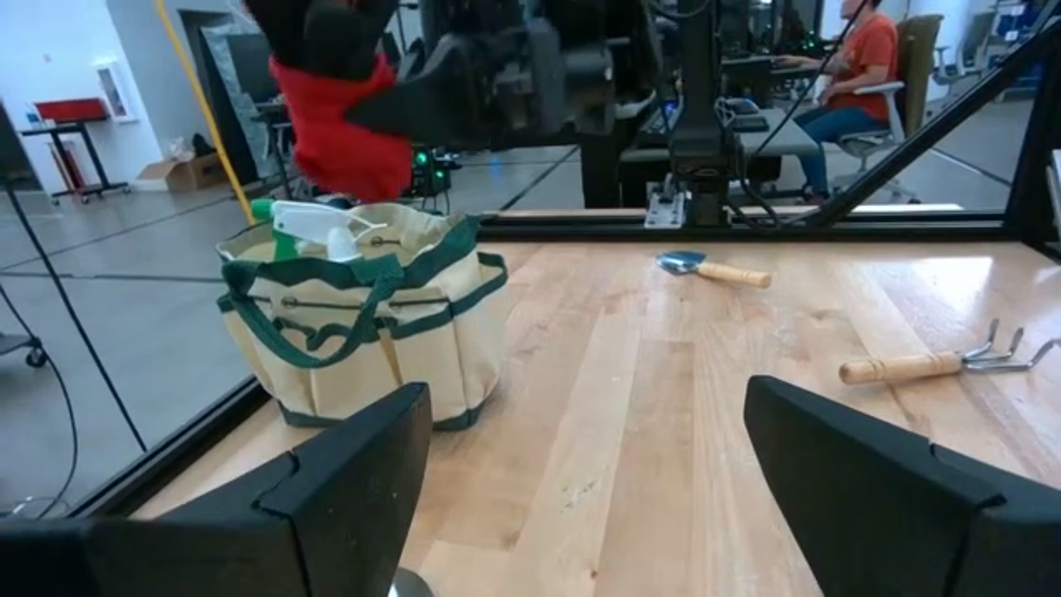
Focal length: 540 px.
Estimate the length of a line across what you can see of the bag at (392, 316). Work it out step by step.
Actual span ≈ 18.9 cm
Endpoints: (224, 316), (506, 316)
Apparent span = 506 − 224 = 282 px
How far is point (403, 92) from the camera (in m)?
0.29
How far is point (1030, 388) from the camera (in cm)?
37.7
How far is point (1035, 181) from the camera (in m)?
0.60
